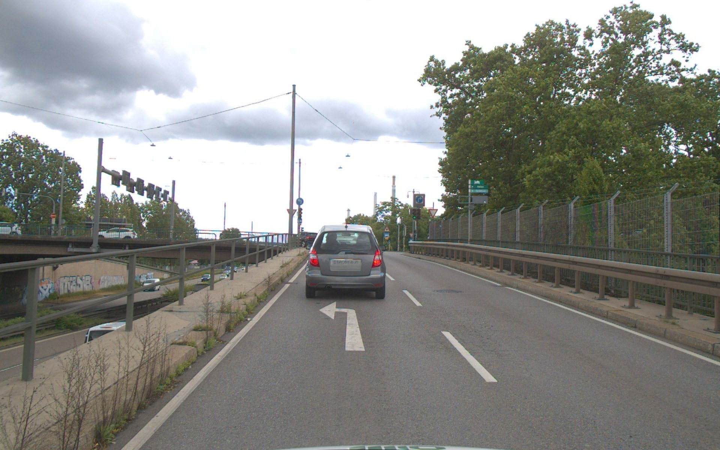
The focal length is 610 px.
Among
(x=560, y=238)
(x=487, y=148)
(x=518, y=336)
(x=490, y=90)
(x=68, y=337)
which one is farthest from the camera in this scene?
(x=68, y=337)

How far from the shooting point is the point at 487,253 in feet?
73.0

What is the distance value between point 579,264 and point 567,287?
138cm

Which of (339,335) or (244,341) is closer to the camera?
(244,341)

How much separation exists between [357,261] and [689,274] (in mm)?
6057

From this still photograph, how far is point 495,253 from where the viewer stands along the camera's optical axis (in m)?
21.1

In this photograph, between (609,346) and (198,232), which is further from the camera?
(198,232)

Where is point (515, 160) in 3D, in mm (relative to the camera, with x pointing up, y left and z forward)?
(3204, -8273, 33548)

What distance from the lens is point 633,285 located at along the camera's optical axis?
11.5 m

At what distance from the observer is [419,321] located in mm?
10079

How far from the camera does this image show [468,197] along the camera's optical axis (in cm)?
3494

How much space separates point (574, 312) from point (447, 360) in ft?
17.2

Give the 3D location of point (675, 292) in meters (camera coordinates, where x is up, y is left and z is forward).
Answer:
(-1.30, -5.94, 11.64)

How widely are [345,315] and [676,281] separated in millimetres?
5483

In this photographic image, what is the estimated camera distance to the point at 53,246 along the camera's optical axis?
5015cm

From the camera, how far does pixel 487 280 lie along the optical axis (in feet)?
61.7

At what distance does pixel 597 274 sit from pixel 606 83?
19.6 meters

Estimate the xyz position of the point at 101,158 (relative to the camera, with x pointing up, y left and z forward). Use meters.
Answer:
(4.88, 21.47, 49.23)

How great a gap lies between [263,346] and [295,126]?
39.2 m

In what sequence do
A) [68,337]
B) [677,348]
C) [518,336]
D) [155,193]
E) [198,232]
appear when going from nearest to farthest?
[677,348] → [518,336] → [68,337] → [198,232] → [155,193]

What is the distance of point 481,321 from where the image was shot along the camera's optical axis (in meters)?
10.3

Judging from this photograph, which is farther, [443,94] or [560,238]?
[443,94]

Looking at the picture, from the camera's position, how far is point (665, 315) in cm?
1005
